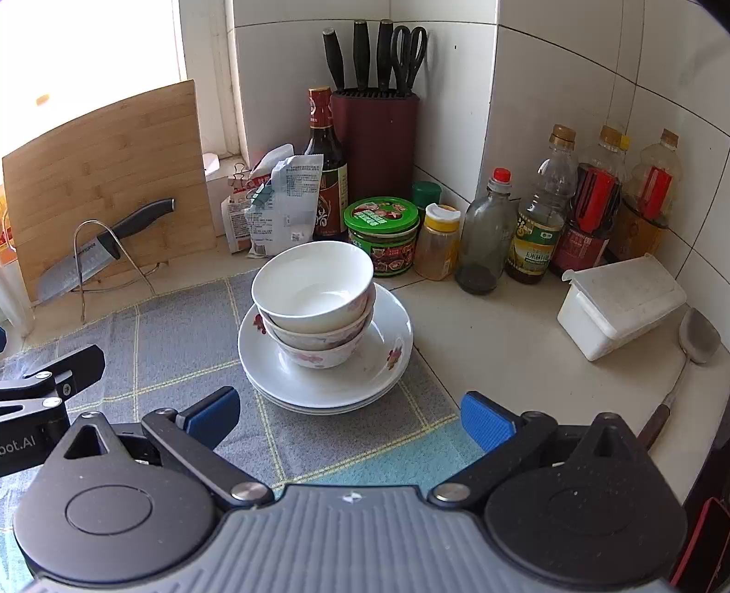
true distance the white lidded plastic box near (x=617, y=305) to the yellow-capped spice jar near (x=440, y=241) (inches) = 9.9
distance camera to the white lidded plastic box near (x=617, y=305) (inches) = 13.5
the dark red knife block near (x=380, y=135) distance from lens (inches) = 18.2
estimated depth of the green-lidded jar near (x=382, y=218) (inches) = 17.8
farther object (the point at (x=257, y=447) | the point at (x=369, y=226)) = point at (x=369, y=226)
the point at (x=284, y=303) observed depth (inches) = 12.9
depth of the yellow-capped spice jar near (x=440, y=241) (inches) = 17.6
